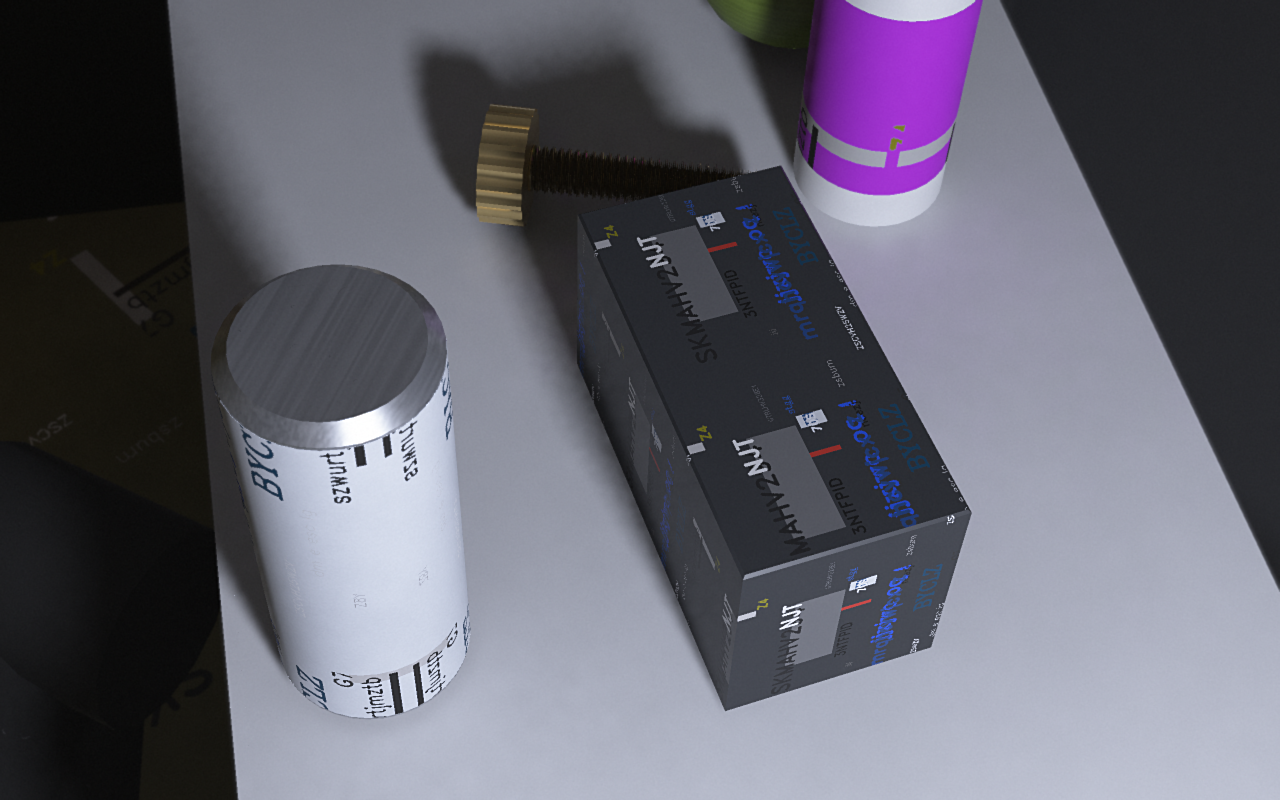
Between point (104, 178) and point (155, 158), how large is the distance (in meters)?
0.035

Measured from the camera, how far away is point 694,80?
2.212 feet

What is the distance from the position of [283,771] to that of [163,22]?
68.5 centimetres

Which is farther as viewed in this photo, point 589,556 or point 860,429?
point 589,556

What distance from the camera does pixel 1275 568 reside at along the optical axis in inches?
87.77

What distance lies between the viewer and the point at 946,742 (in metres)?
0.521

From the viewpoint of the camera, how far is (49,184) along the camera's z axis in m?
1.175

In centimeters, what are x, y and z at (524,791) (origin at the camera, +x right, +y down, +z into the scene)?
(-3.1, 10.4, 50.8)

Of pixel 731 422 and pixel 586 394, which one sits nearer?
pixel 731 422

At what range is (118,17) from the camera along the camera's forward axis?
1.082 m

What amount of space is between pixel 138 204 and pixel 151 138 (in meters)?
0.059

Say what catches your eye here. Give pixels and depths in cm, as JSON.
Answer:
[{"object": "can", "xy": [349, 483], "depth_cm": 42.7}]

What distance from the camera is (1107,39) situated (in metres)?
2.771

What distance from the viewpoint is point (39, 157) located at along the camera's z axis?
1.156 metres

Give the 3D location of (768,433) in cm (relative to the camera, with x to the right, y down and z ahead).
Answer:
(3.3, 0.9, 49.5)

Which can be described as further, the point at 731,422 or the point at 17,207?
the point at 17,207

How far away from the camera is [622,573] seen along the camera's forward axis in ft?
1.806

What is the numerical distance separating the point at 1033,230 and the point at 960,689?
0.178m
